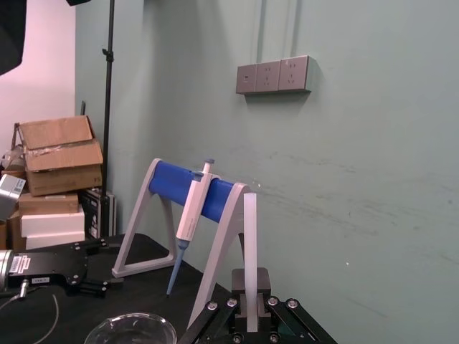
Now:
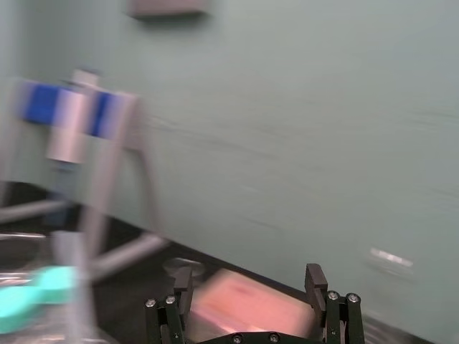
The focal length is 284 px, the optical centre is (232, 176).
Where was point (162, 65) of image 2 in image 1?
[264, 135]
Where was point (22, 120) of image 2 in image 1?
[150, 192]
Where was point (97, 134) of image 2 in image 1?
[211, 217]
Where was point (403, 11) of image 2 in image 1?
out of view
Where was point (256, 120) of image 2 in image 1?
[358, 193]
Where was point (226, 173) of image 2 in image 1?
[323, 243]
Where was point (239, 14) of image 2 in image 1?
[342, 91]
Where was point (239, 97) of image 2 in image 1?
[340, 169]
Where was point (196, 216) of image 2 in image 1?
[288, 283]
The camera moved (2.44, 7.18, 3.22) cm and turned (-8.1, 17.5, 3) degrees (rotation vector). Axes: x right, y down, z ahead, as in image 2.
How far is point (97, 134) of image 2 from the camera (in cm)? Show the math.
Match in image 1: (211, 217)
Lens distortion: small
Without the rotation = (211, 217) rotated by (8.1, -17.5, -3) degrees = (121, 181)
Parallax in y = 181 - 134 = 47 px
Pixels from centre = 181 - 176 = 5 px
Depth = (focal length * move down - pixels from centre * move ahead) / parallax = (284 * 7.18 - 5 * 3.22) / 47 = (2039.12 - 16.1) / 47 = 2023.02 / 47 = 43.0 cm
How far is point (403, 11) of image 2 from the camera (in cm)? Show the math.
Match in image 1: out of view, so can't triangulate
Estimated depth ~ 53.2 cm
